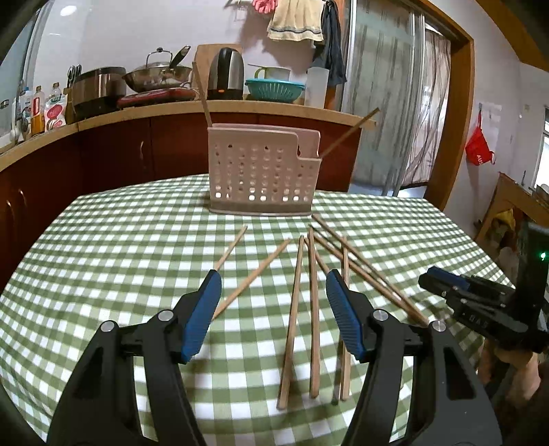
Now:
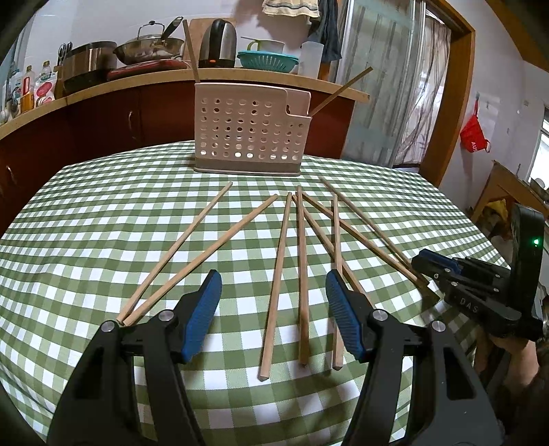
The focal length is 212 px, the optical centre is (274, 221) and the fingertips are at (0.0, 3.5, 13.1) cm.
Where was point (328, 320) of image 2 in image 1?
[337, 358]
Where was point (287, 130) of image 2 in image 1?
[298, 173]
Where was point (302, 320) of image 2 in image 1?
[314, 358]
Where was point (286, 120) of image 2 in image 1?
[297, 163]
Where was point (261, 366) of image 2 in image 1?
[279, 399]
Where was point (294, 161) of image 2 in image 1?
[306, 201]
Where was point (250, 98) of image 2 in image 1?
[262, 143]
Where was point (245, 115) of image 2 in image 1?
[257, 159]
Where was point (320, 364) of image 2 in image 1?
[329, 396]
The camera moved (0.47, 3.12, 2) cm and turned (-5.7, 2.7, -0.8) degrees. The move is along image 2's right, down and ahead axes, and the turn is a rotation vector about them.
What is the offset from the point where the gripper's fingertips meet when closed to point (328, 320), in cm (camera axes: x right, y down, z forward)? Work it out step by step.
In image 1: (337, 358)
Lens distortion: too large to triangulate
Depth by eye ≈ 15.5 cm
Right of the camera ≈ 4.4 cm
Down from the camera ≈ 8.1 cm
From the fingertips = (right, down, depth) − fingertips = (4.4, 8.1, 15.5) − (0.0, 3.5, 13.1) = (4.4, 4.6, 2.4) cm
Between the fingers? no
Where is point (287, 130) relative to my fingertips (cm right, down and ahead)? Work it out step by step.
In image 1: (298, 173)
Lens distortion: too large to triangulate
Depth by eye ≈ 30.6 cm
Right of the camera ≈ 2.0 cm
Down from the camera ≈ -14.0 cm
From the fingertips = (right, down, depth) − fingertips = (2.0, -14.0, 30.6) − (0.0, 3.5, 13.1) = (2.0, -17.5, 17.5) cm
Between the fingers? no
